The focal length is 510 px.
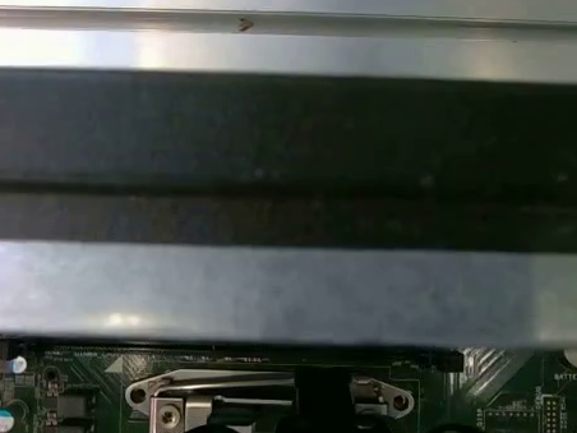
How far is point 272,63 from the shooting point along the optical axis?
21.3 centimetres

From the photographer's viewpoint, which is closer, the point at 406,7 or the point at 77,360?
the point at 77,360

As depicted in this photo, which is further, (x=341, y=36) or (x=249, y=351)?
(x=341, y=36)

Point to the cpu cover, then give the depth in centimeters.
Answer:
[268,396], 18.1 centimeters

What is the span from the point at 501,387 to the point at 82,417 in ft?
0.489

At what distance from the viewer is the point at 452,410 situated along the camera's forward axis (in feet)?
0.603

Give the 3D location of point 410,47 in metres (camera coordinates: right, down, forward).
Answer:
(0.052, -0.072, 0.213)

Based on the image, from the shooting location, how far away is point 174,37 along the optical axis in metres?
0.212

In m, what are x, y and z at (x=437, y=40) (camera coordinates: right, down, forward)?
(0.064, -0.075, 0.213)

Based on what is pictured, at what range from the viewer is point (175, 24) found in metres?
0.213

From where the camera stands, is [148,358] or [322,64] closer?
[148,358]

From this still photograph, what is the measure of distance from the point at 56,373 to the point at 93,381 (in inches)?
0.54

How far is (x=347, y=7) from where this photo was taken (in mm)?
212

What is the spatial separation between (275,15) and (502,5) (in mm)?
98

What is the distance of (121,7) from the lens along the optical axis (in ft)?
0.693

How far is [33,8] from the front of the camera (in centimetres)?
21.0

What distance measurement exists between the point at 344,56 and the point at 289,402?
0.139m

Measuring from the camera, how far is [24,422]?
0.601 feet
